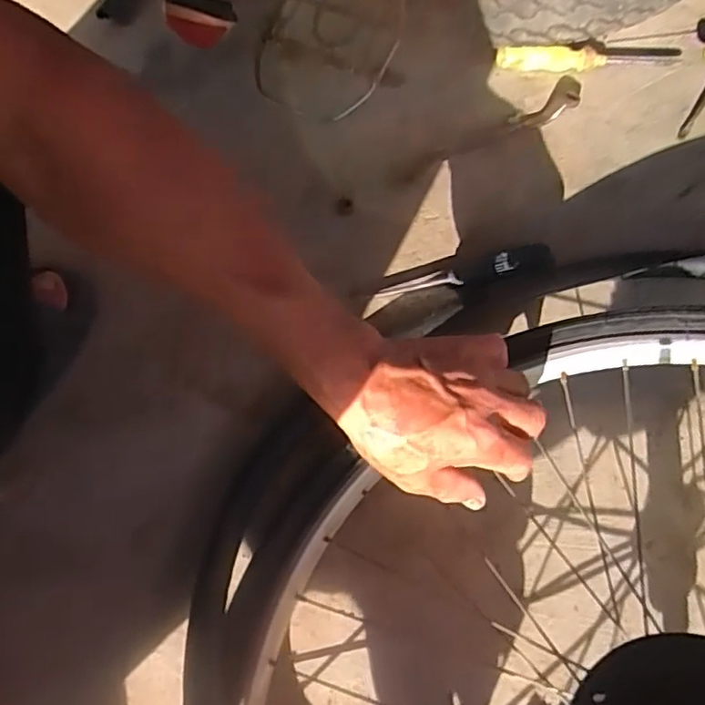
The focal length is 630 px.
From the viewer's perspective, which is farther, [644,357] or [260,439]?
[260,439]

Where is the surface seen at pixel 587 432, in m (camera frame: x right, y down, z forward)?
(0.195, 0.066, 0.522)

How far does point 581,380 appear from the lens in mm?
537

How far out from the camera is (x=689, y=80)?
2.315ft

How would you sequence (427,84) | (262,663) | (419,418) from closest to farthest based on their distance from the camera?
(419,418), (262,663), (427,84)

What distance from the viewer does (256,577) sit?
0.470 metres

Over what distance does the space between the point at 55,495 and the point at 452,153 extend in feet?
1.683

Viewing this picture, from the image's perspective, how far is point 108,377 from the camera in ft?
1.859

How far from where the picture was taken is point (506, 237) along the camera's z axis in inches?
24.41

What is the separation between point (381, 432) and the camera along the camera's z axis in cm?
37.0

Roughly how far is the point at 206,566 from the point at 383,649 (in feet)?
0.490

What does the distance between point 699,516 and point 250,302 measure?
38.1 cm

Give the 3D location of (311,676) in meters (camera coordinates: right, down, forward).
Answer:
(-0.029, 0.228, 0.444)

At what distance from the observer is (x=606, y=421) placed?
52.6cm

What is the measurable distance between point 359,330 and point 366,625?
9.07 inches

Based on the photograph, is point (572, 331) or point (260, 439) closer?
point (572, 331)

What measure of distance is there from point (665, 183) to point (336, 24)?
1.295 ft

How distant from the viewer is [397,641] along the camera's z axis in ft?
1.485

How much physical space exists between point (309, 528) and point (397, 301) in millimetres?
230

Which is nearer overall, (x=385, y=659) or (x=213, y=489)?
(x=385, y=659)

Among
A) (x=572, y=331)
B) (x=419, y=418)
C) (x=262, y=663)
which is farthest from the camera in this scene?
(x=572, y=331)

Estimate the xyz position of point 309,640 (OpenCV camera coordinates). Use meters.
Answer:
(-0.031, 0.209, 0.457)

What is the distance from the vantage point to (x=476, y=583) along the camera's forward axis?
460 millimetres
